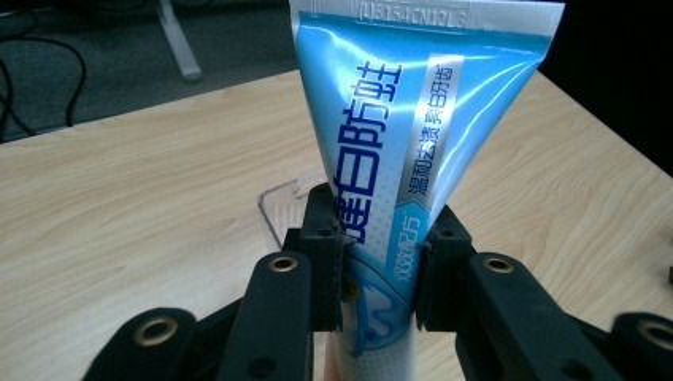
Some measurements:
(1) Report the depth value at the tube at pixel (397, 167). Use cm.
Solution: Roughly 8 cm from the viewpoint.
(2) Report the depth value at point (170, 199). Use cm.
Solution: Roughly 33 cm from the viewpoint.
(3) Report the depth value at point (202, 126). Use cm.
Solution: Roughly 38 cm from the viewpoint.
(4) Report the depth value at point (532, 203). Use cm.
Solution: Roughly 39 cm from the viewpoint.
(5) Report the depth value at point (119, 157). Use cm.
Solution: Roughly 34 cm from the viewpoint.
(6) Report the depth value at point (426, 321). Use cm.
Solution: Roughly 8 cm from the viewpoint.
